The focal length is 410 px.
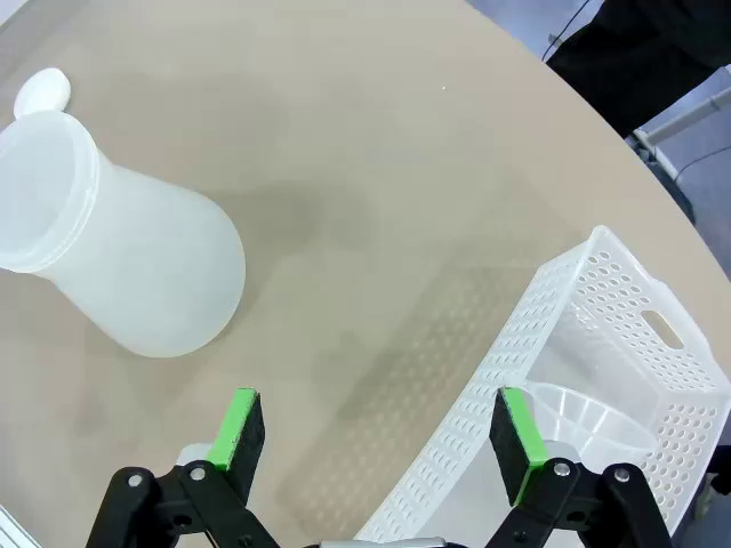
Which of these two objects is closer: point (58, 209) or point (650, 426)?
point (58, 209)

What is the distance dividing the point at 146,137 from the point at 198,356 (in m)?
0.159

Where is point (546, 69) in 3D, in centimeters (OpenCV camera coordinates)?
(16.7, -19.6, 33.0)

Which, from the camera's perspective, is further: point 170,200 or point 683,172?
point 683,172

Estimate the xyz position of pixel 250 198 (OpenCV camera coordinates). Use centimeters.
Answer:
(-7.8, -5.3, 26.4)

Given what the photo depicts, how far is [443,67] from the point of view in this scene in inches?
12.05

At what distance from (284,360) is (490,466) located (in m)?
0.162

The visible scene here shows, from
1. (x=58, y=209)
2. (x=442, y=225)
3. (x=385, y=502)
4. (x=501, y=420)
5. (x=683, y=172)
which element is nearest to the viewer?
(x=58, y=209)

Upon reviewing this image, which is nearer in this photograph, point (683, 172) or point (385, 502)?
point (385, 502)

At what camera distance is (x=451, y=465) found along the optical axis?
19.7 centimetres

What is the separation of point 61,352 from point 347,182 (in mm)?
233

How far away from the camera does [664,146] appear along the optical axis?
1498mm

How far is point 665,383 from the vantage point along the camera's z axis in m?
0.297

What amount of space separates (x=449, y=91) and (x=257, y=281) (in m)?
0.207

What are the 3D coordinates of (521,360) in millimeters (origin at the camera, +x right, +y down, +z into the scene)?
(84, 45, 214)

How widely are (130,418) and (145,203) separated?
16.7 cm

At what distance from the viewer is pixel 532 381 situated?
10.98 inches

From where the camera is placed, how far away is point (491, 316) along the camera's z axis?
28.2cm

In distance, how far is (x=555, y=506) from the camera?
75 mm

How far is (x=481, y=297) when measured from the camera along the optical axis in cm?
28.2

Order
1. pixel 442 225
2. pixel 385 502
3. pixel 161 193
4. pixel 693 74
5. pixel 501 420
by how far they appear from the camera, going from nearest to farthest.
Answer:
1. pixel 501 420
2. pixel 161 193
3. pixel 385 502
4. pixel 442 225
5. pixel 693 74

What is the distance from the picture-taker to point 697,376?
10.10 inches

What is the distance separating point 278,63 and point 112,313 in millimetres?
225
